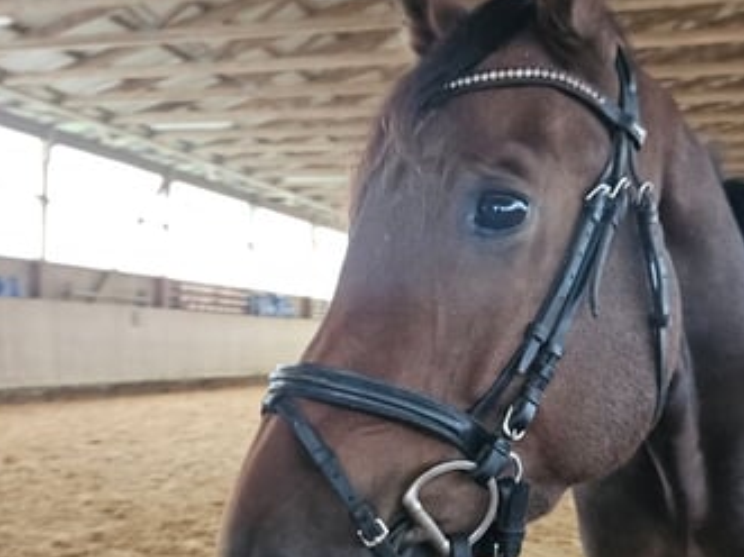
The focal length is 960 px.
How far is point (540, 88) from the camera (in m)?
0.862
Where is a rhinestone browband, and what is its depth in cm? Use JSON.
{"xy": [551, 81], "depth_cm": 86.3}
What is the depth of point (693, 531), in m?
1.042
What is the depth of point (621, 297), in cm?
88.8
